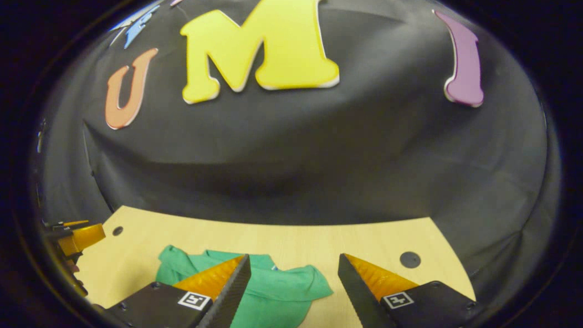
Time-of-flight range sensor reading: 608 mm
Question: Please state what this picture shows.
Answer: The picture shows a gripper over a light wooden table with a green cloth item on it, in front of a dark backdrop bearing colourful letters.

Question: how far is the shirt seen at <270, 305> from the spot at <430, 137> in real life
Give it in mm.
Answer: 477

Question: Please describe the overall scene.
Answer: A light wooden tabletop holds a piece of green fabric, with the dark and orange jaws of a gripper reaching in from the lower edge. Behind the table hangs a dark backdrop decorated with large, colourful letters.

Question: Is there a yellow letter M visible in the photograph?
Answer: Yes, a yellow letter M is visible against the dark backdrop.

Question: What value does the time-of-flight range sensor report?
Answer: 608 mm

